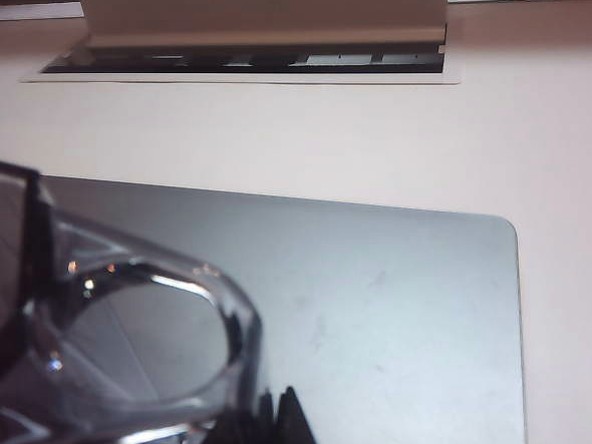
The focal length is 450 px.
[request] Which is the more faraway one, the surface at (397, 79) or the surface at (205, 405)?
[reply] The surface at (397, 79)
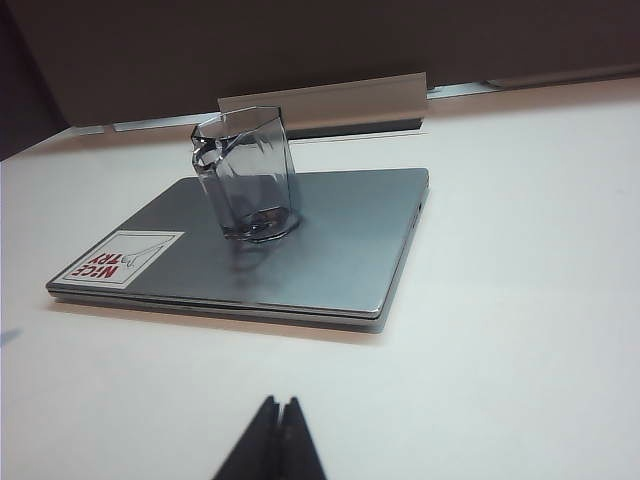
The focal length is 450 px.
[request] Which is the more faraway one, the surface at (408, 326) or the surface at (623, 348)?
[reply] The surface at (408, 326)
